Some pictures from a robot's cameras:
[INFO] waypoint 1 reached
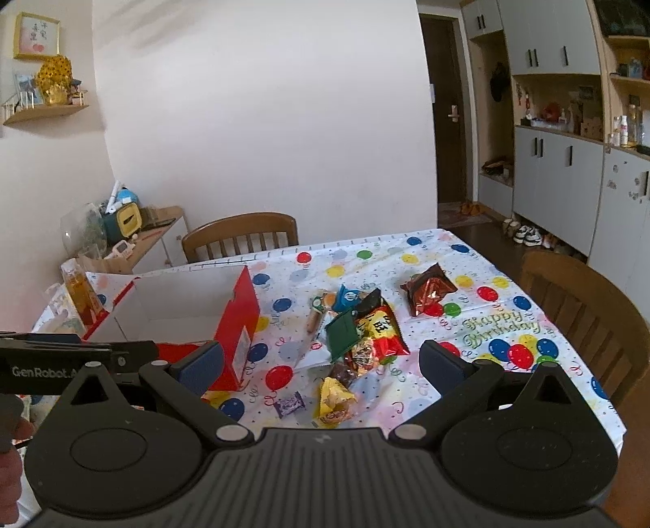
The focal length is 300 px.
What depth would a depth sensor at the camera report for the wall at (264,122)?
121.4 cm or so.

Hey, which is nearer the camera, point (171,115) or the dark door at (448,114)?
Point (171,115) is closer to the camera.

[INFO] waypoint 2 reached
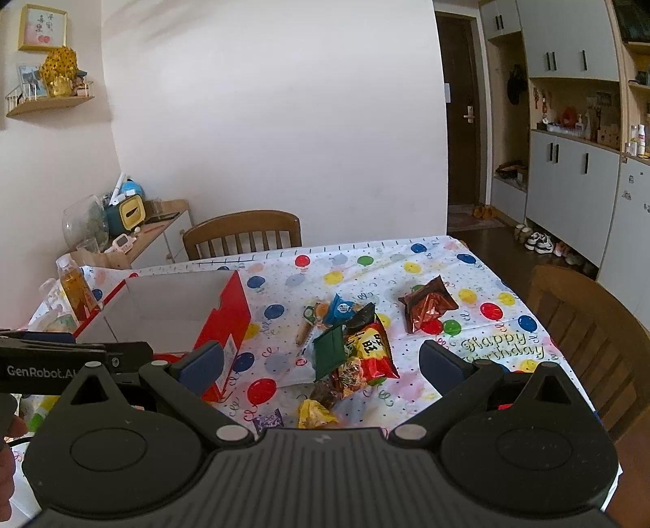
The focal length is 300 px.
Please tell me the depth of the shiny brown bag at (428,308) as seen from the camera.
It's about 47.1 cm away.

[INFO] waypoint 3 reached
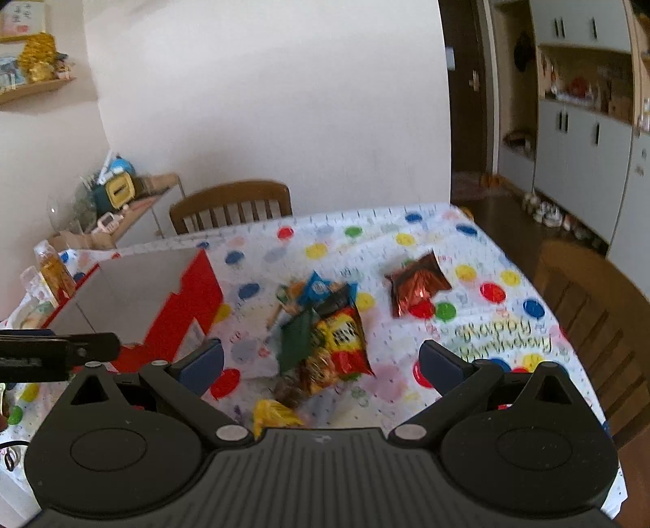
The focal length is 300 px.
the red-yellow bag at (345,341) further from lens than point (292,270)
no

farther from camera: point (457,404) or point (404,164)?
Point (404,164) sits farther back.

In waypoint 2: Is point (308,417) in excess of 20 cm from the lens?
yes

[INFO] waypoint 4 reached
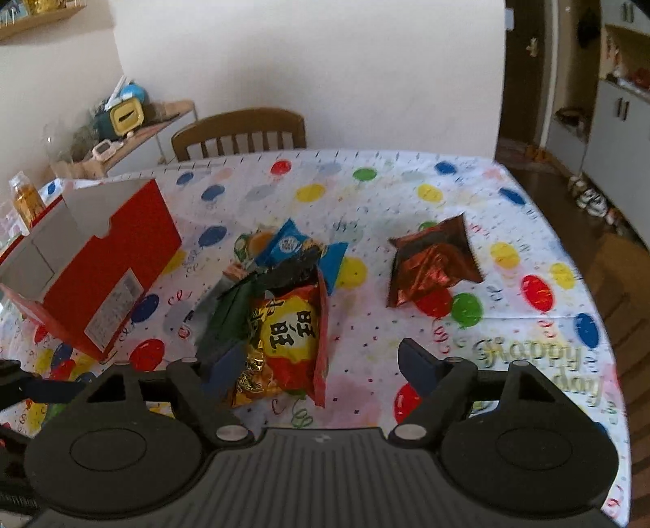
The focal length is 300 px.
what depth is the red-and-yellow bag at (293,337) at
Roughly 20.0 cm from the viewpoint.

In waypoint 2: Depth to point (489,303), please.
The depth is 50.4 cm.

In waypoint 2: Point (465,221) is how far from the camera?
It's roughly 268.3 cm from the lens.

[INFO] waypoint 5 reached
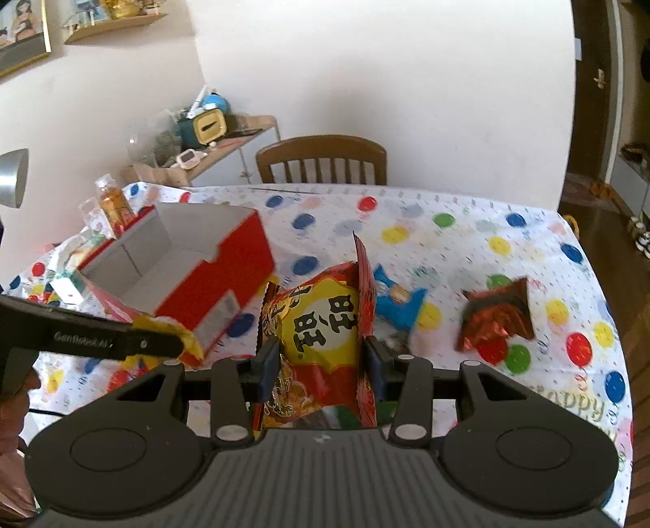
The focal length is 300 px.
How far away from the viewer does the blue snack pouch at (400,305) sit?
About 33.6 cm from the camera.

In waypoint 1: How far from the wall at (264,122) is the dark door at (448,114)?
Around 233.9 cm.

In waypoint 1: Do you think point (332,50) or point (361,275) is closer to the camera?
I'd say point (361,275).

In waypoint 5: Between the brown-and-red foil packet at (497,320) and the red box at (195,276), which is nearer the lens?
The brown-and-red foil packet is in front.

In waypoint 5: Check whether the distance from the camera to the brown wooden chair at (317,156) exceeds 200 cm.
no

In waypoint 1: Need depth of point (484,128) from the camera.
253.2 cm, roughly.

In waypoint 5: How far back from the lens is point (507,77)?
Roughly 77.2 cm.

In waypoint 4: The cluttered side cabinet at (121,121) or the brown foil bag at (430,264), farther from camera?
That would be the cluttered side cabinet.

